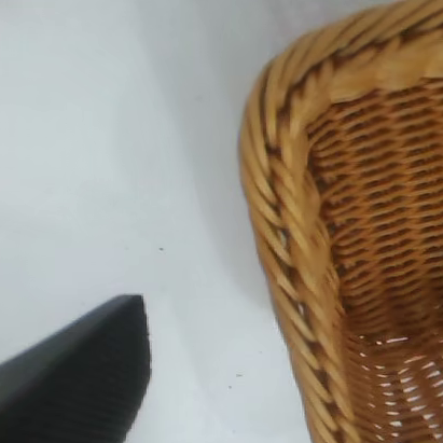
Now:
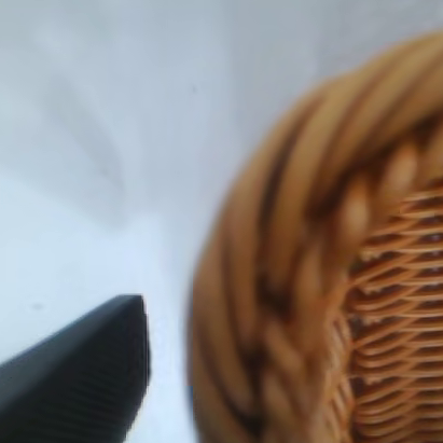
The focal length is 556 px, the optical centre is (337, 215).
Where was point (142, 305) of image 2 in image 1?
on the gripper
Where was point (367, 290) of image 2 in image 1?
[332, 201]
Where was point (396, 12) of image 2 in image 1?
[318, 23]
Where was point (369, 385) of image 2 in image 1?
[347, 268]
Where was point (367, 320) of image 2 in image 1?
[337, 223]
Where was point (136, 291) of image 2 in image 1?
[184, 232]
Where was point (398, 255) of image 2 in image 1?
[348, 176]
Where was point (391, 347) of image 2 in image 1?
[356, 239]
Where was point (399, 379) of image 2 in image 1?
[366, 262]
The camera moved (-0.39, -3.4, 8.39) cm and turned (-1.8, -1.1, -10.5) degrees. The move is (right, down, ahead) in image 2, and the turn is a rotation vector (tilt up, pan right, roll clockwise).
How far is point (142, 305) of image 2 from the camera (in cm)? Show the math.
Match in image 1: it moves with the camera, so can't triangulate
Estimated depth ~ 11.8 cm
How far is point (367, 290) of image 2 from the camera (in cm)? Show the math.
Match in image 1: (332, 201)
Lens distortion: small
Corrected for the turn = (332, 201) rotated by (1.8, 1.1, 10.5) degrees = (347, 184)
Parallax in y = 184 - 290 = -106 px
Pixels from centre = 184 - 215 = -31 px
Depth = (focal length * move down - pixels from centre * move ahead) / parallax = (556 * (-3.4) - (-31) * 8.39) / (-106) = (-1890.4 - (-260.09)) / (-106) = -1630.31 / (-106) = 15.4 cm
